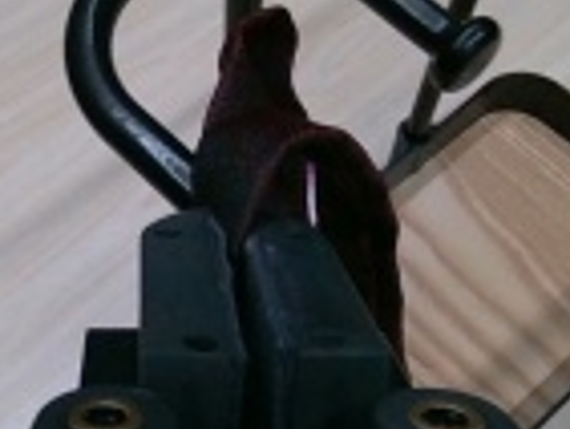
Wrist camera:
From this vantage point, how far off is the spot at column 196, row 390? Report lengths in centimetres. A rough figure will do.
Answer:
8 centimetres.
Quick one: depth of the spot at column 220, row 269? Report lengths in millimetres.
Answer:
102 millimetres.
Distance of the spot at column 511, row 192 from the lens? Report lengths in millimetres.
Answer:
346 millimetres.
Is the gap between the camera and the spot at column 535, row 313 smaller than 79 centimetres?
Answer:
Yes.
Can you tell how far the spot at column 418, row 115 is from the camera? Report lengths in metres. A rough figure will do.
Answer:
0.32 metres.
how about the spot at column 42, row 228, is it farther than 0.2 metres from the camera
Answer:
Yes.
